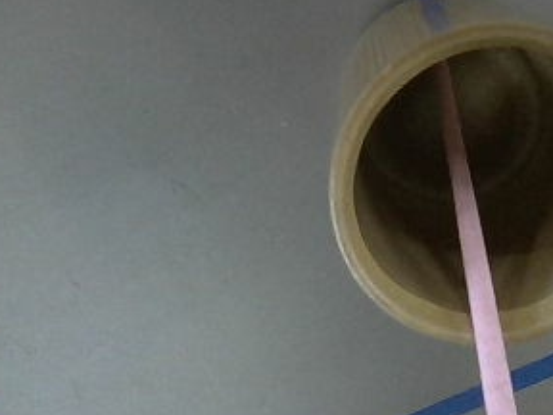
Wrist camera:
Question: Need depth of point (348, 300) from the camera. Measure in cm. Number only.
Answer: 36.3

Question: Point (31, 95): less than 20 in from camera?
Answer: yes

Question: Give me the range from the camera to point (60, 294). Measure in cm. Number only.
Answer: 37.2

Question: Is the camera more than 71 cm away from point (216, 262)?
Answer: no

